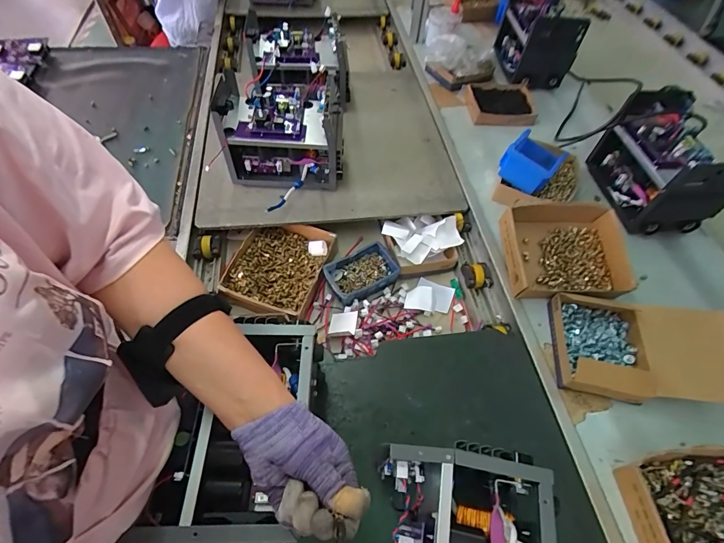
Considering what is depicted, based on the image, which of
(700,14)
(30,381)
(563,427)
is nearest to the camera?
(30,381)

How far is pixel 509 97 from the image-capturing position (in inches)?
43.15

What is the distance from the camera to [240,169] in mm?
819

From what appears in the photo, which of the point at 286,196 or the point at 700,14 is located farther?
the point at 700,14

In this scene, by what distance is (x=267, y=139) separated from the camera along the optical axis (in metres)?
0.75

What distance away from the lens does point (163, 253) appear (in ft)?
1.16

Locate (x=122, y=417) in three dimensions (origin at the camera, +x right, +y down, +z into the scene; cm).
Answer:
(-22.3, 13.6, 34.5)

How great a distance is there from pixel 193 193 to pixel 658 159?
39.25 inches

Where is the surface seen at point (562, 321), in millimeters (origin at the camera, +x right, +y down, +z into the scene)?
(363, 91, 668)

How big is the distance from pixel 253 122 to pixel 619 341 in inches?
31.29

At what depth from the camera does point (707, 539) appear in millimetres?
488

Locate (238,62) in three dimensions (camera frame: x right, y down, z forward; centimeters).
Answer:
(-40.9, -69.3, 122.5)

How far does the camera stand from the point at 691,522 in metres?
0.50

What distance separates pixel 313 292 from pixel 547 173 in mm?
552

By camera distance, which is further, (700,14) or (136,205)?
(700,14)

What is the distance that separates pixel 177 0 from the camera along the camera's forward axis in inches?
52.55

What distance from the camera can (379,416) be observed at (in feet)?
1.88

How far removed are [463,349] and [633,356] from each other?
29.1 centimetres

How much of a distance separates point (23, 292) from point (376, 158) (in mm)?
860

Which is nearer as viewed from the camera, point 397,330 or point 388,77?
point 397,330

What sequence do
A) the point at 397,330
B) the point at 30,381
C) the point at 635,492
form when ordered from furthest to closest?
the point at 397,330 > the point at 635,492 > the point at 30,381

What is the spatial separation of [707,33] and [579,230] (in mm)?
1475

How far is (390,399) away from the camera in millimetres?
598
